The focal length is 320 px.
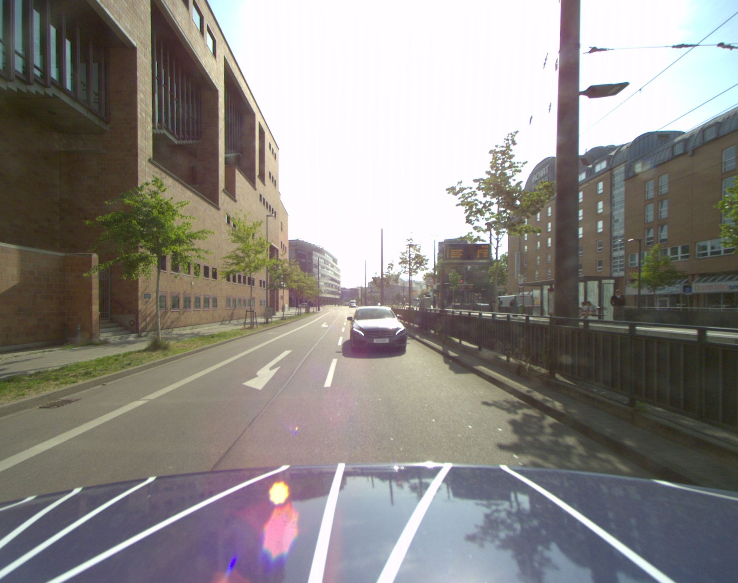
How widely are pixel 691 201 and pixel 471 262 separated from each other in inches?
1534

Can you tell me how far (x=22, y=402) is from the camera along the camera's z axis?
16.3ft

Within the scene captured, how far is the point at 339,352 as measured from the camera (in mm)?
10730

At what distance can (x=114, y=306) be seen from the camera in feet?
42.6

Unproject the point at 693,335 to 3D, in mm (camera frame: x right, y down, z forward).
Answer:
(11825, 1672, 12743)

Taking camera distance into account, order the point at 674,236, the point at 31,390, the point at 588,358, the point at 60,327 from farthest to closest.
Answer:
the point at 674,236
the point at 60,327
the point at 31,390
the point at 588,358

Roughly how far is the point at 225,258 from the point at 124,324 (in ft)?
27.2

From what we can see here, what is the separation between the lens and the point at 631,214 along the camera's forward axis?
43405mm

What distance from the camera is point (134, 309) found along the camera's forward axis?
13.0 m

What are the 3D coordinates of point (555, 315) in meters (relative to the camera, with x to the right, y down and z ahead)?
(3.05, 0.42, 5.53)

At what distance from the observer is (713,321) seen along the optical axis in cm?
1495

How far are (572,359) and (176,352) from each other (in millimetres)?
11334

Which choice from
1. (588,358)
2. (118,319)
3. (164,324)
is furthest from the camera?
(164,324)

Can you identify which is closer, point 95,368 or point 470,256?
point 95,368

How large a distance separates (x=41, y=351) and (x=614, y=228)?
5796cm

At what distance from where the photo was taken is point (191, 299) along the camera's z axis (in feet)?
57.9

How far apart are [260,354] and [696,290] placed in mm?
43867

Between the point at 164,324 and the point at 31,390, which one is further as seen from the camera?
the point at 164,324

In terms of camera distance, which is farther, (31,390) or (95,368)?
(95,368)

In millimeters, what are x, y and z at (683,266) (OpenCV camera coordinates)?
(32917, -2466, 36864)

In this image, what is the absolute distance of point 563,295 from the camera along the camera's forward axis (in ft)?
17.8

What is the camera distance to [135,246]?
926 cm

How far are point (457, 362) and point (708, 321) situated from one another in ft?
46.9
